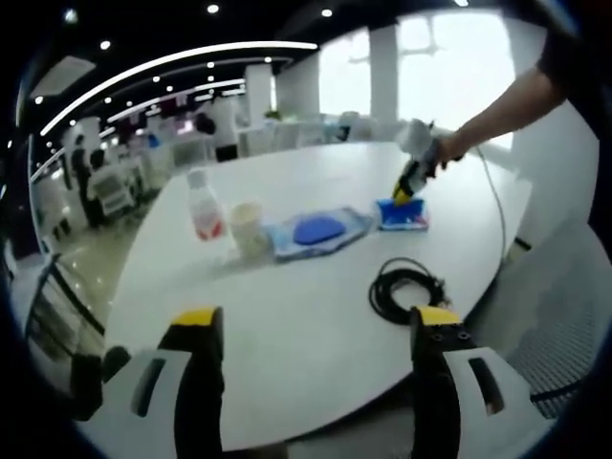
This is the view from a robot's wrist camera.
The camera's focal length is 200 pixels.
[request] With one ping from a sonar on the camera, would it pick up the echo off the plastic bottle near (207, 215) after the one off the blue tissue pack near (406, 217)?
[reply] no
[request] If this photo were rotated 90 degrees counterclockwise, would the blue tissue pack end up above or below the plastic bottle near (207, 215)?
[reply] above
[request] Suppose the white cup leans over sideways onto the blue tissue pack. Which side of the white cup should be propped, left or right, camera's view?
[reply] right
[request] Measuring x from the photo's centre, increasing to the right, is the plastic bottle near (207, 215)'s horizontal error positive or negative?
[reply] negative
[request] Imagine walking toward the camera from a point far beyond both objects along its line of sight. Which would you reach second, the plastic bottle near (207, 215) or the blue tissue pack?
[reply] the plastic bottle
